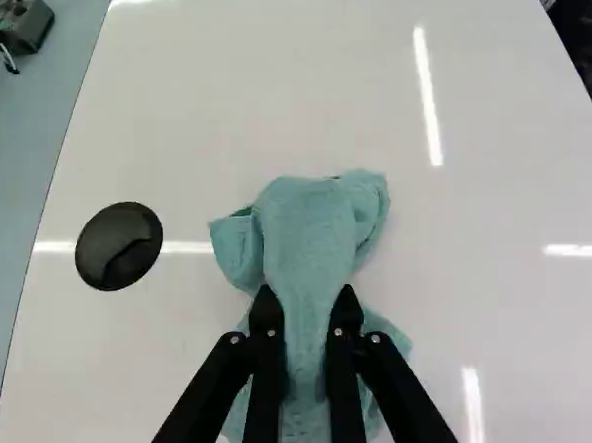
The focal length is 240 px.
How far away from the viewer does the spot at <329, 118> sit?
26.3 centimeters.
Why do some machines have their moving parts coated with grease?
Grease reduces friction and wear between the parts.
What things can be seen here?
cloth, black gripper, round black object, white surface
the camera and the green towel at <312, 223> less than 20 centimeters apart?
Yes.
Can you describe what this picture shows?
A black gripper is over a crumpled teal cloth on a shiny white surface, with a round black object nearby.
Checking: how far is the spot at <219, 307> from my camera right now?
20.5 centimeters.
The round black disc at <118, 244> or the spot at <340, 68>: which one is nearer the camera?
The round black disc at <118, 244>.
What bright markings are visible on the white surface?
streaks of reflected light
